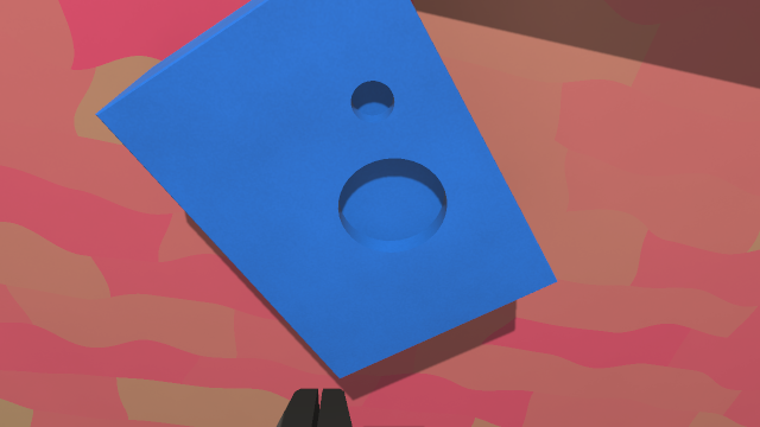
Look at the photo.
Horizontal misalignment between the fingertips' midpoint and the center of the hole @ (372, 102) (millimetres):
34
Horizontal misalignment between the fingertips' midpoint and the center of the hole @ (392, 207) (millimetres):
16
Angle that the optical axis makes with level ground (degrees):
59
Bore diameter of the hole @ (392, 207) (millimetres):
32
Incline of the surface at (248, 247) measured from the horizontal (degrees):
0
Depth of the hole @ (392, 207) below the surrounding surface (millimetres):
6
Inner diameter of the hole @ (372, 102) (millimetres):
11
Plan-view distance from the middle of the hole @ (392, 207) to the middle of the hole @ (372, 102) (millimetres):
32
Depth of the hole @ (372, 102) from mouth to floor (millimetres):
6
